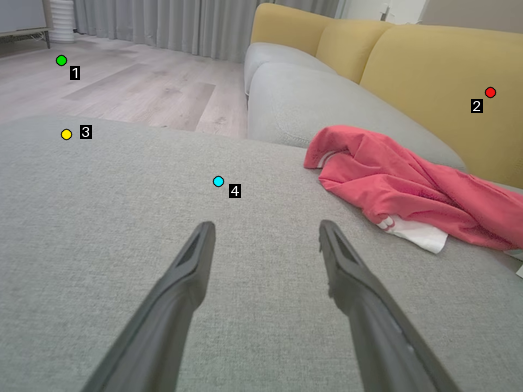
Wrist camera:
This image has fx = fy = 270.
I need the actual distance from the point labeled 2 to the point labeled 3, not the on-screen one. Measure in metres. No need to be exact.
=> 1.0
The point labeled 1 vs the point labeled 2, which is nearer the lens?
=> point labeled 2
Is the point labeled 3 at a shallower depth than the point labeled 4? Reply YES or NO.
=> NO
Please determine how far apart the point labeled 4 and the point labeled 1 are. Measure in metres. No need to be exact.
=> 2.5
